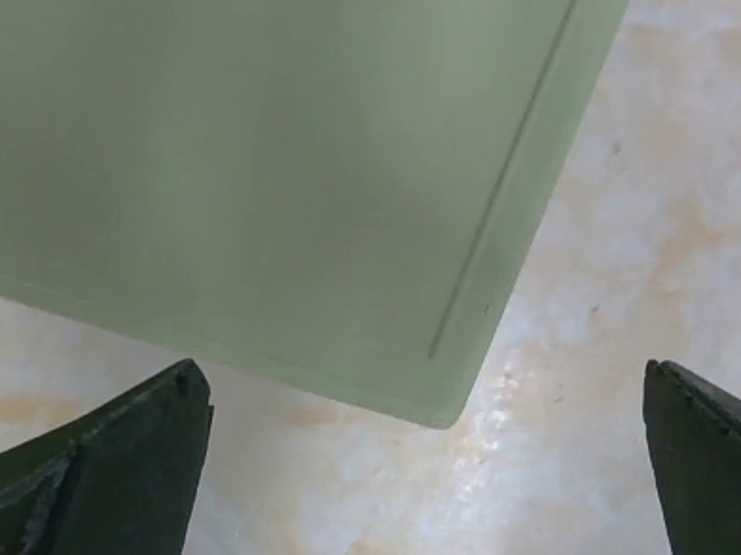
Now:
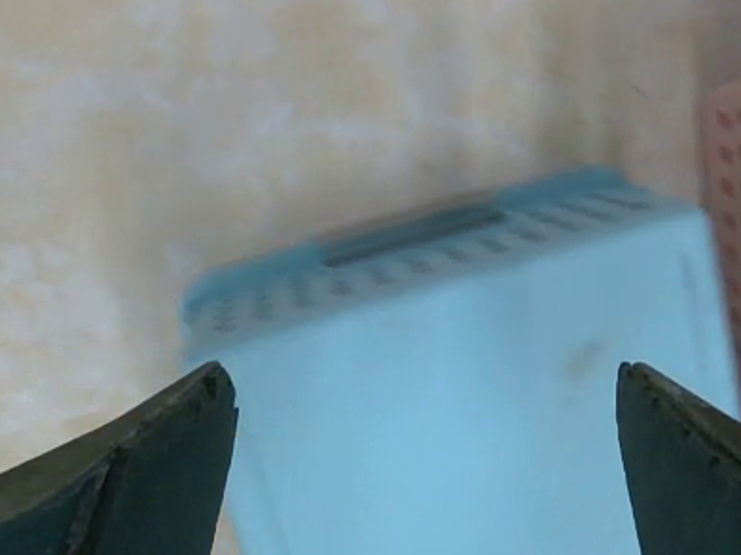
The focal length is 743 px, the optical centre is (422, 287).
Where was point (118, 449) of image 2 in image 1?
on the gripper
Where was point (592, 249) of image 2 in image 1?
out of view
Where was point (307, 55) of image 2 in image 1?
hidden
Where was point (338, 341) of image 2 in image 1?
out of view
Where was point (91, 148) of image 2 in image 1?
[523, 532]
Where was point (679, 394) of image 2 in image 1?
on the gripper
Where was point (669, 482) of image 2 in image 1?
on the gripper
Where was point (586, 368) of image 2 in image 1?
out of view
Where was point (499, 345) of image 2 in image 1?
out of view
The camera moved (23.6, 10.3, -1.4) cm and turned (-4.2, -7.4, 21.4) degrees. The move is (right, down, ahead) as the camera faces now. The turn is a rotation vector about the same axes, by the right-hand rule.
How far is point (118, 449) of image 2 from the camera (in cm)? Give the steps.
Same point in image 1: it moves with the camera, so can't triangulate
Depth: about 9.8 cm
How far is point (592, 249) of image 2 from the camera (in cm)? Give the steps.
Same point in image 1: out of view, so can't triangulate
Depth: about 25.4 cm
